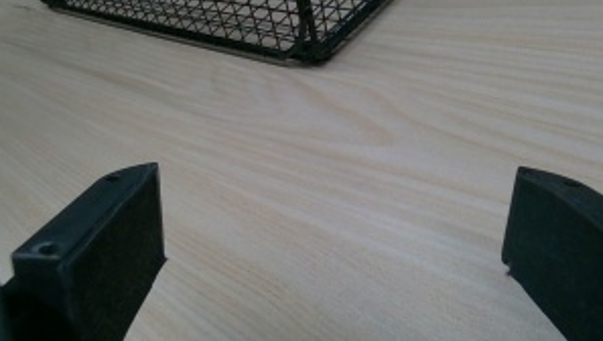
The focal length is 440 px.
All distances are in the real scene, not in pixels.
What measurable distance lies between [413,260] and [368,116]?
7.5cm

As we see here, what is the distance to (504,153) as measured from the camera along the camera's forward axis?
0.546 ft

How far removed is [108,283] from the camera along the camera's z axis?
0.074 m

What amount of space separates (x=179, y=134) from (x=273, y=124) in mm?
49

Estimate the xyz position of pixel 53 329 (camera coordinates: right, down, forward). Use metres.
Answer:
(-0.037, 0.024, 0.066)

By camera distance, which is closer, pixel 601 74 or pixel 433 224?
pixel 433 224

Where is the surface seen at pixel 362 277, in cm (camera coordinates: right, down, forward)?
(1.9, 3.4, 14.3)

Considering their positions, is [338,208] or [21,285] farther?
[338,208]

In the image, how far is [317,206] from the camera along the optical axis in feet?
0.550

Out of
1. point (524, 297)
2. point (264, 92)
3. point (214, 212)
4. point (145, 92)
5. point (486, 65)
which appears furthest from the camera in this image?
point (145, 92)

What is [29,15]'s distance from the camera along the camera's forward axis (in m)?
0.400

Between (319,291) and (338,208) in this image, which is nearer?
(319,291)

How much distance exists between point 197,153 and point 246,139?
2.4 centimetres

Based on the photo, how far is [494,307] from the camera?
0.420ft

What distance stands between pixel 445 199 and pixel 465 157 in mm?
22

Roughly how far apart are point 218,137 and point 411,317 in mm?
121

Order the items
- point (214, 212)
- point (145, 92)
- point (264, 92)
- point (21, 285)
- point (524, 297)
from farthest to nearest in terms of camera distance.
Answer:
1. point (145, 92)
2. point (264, 92)
3. point (214, 212)
4. point (524, 297)
5. point (21, 285)

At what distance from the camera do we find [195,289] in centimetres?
15.3

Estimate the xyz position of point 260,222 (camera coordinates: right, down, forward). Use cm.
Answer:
(-1.5, 2.0, 16.8)

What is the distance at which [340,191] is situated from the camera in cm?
17.0

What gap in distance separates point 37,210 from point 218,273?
104mm

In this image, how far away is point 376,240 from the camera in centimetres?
15.2

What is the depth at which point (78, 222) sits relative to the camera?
2.82 inches
